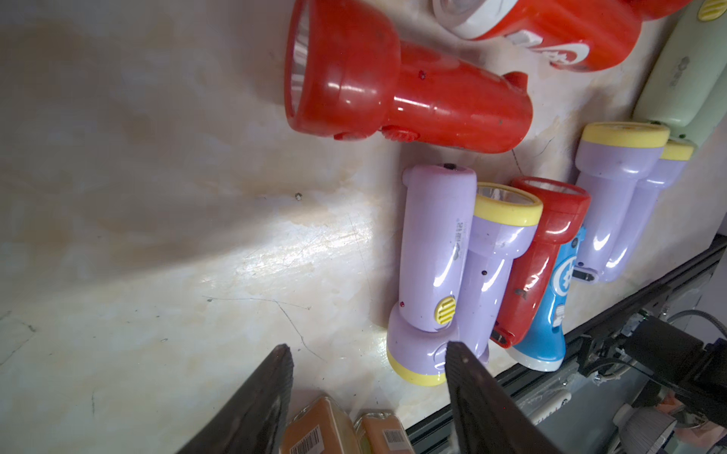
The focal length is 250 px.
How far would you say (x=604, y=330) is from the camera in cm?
33.6

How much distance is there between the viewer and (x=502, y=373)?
285mm

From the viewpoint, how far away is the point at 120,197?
10.0cm

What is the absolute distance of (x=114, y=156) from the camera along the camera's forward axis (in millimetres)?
96

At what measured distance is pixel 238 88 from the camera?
105 mm

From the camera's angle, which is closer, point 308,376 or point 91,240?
point 91,240

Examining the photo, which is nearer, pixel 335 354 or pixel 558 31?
pixel 558 31

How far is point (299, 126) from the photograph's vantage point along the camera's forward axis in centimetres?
9.1

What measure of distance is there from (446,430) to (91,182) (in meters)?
0.338

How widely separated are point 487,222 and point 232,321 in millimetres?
149

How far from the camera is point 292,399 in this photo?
17.2 centimetres

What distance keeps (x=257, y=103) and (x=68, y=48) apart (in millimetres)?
57

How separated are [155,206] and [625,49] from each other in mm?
252

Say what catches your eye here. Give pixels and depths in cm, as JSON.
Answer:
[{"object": "outermost lilac plastic flashlight", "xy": [432, 255], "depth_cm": 13.4}]

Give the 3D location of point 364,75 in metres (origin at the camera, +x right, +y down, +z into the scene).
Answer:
(-0.001, -0.043, 0.081)

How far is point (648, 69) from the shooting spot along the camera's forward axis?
0.708 feet

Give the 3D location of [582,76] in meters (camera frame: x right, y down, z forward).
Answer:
(0.159, -0.098, 0.186)

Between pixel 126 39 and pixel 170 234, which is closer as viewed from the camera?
pixel 126 39
